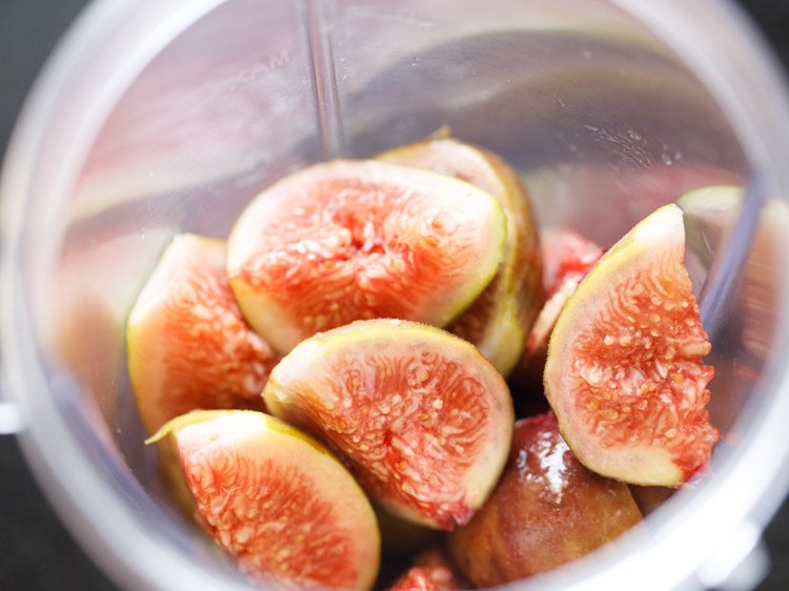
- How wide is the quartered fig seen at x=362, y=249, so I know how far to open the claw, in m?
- ~0.027 m.
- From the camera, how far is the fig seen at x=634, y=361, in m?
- ~0.214 m.
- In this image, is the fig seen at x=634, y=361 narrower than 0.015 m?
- No.
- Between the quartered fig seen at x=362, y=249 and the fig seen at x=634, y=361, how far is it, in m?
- ~0.052 m.
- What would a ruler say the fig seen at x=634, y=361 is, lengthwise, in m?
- ~0.042 m.
